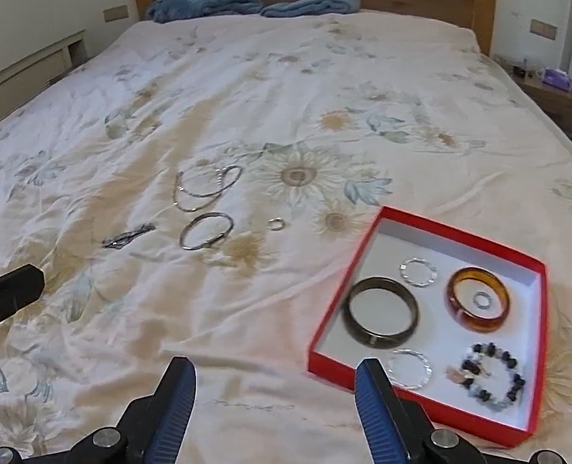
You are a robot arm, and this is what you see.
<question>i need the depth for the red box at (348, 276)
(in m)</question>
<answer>0.351 m</answer>
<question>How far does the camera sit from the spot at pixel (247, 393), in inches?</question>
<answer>11.3 in</answer>
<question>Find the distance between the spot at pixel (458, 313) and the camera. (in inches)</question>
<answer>13.3 in</answer>
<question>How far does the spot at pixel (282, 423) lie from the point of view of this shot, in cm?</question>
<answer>26.3 cm</answer>
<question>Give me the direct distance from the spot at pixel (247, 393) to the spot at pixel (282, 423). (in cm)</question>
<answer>4.1 cm</answer>
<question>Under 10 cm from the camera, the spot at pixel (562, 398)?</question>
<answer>no</answer>
